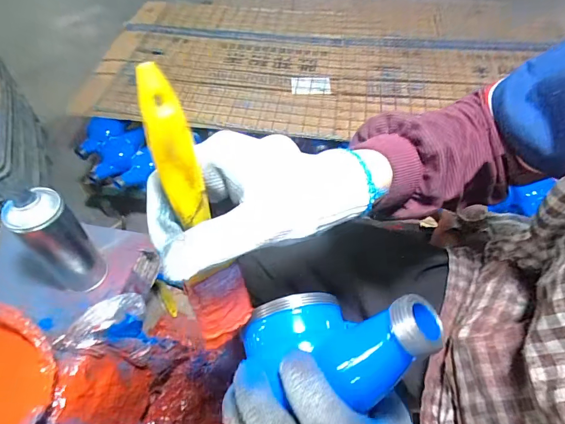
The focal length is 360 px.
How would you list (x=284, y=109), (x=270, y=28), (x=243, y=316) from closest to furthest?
(x=243, y=316) → (x=284, y=109) → (x=270, y=28)

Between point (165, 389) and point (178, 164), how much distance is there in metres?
0.623

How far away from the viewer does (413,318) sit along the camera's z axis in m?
0.189

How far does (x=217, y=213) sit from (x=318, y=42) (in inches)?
42.08

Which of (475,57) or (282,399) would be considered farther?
(475,57)

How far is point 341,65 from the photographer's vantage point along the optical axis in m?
1.054

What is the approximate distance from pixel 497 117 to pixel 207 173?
0.264 m

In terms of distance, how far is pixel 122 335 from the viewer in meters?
0.507

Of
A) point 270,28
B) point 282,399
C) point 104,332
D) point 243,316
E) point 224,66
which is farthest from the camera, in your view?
point 270,28

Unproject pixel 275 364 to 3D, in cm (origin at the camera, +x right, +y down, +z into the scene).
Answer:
(-0.4, 9.5, 22.3)

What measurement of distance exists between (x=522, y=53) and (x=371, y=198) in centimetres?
106.7

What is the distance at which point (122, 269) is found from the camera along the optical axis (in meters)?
0.554

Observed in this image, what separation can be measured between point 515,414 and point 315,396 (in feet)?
0.738

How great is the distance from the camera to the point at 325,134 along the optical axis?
0.850 meters

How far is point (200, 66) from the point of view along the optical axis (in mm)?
1035

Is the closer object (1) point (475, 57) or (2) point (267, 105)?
(2) point (267, 105)

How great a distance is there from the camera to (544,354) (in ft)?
0.869

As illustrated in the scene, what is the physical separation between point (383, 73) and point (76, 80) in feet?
3.170

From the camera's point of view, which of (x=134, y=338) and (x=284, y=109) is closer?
(x=134, y=338)

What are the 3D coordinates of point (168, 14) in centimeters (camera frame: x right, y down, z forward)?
(-35.9, -62.2, 117.6)

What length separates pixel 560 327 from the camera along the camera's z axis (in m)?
0.250

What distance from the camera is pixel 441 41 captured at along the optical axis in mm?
1116

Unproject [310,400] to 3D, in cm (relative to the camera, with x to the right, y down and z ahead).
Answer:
(1.5, 10.0, 18.8)
